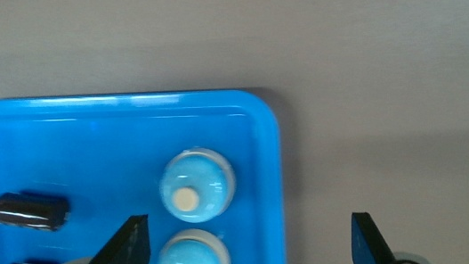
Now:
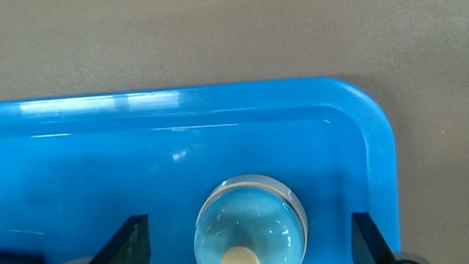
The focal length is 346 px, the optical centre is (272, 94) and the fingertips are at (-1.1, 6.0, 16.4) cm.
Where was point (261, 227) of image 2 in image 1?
[201, 179]
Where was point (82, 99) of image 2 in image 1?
[95, 97]
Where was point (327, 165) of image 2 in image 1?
[245, 143]
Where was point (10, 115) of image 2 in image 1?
[46, 106]
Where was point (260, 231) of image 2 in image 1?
[201, 181]
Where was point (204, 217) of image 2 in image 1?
[168, 172]
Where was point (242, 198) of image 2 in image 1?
[191, 161]
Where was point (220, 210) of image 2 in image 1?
[178, 168]
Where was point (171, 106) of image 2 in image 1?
[151, 104]
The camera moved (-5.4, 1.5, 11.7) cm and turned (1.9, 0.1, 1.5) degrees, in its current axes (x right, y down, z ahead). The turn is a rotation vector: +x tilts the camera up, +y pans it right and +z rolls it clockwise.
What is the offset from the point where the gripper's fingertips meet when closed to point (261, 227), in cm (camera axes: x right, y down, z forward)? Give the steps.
Same point in image 1: (201, 179)
Lens distortion: small
With the camera's turn undone = (201, 179) rotated by (-1.9, -0.1, -1.5) degrees = (202, 193)
Shift in x = 202 − 261 = -59 px
Pixels from centre = 202 − 272 = -70 px
Depth = (focal length × move right − pixels from centre × move ahead) ÷ shift = (346 × (-5.4) − (-70) × 11.7) ÷ (-59) = (-1868.4 − (-819)) ÷ (-59) = -1049.4 ÷ (-59) = 17.8 cm
Right of the camera = (x − centre x) × depth ÷ focal length = (261 − 272) × 17.8 ÷ 346 = -0.6 cm
Down from the camera = (y − centre y) × depth ÷ focal length = (227 − 94) × 17.8 ÷ 346 = 6.8 cm
Offset = (right, down, depth) − fingertips = (-0.6, 6.8, 17.8) − (-1.1, 6.0, 16.4) = (0.5, 0.8, 1.4) cm
Between the fingers? maybe
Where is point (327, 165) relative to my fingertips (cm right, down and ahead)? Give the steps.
Same point in image 1: (245, 143)
Lens distortion: small
With the camera's turn undone = (245, 143) rotated by (-1.9, -0.1, -1.5) degrees = (246, 155)
Shift in x = 246 − 327 = -81 px
Pixels from centre = 246 − 272 = -26 px
Depth = (focal length × move right − pixels from centre × move ahead) ÷ shift = (346 × (-5.4) − (-26) × 11.7) ÷ (-81) = (-1868.4 − (-304.2)) ÷ (-81) = -1564.2 ÷ (-81) = 19.3 cm
Right of the camera = (x − centre x) × depth ÷ focal length = (327 − 272) × 19.3 ÷ 346 = 3.1 cm
Down from the camera = (y − centre y) × depth ÷ focal length = (165 − 94) × 19.3 ÷ 346 = 4.0 cm
Offset = (right, down, depth) − fingertips = (3.1, 4.0, 19.3) − (-1.1, 6.0, 16.4) = (4.2, -2.0, 2.9) cm
Between the fingers? no
